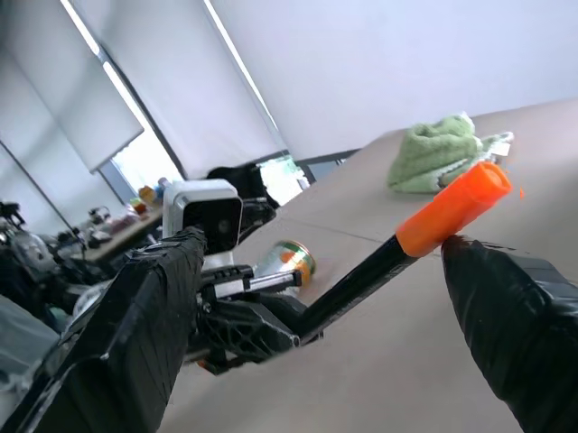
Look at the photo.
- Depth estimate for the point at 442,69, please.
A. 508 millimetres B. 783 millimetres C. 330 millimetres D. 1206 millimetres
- B
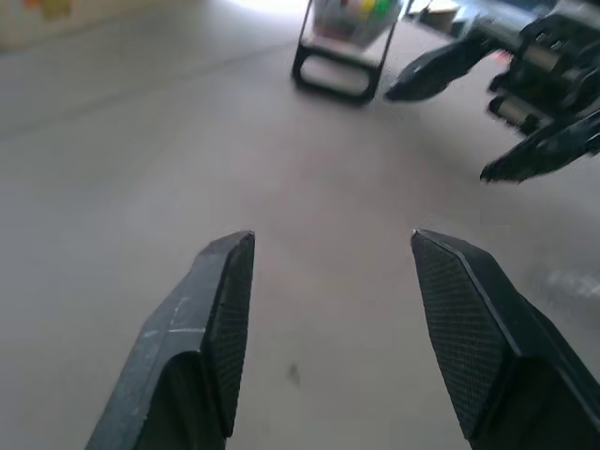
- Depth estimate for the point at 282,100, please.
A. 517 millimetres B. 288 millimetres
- B
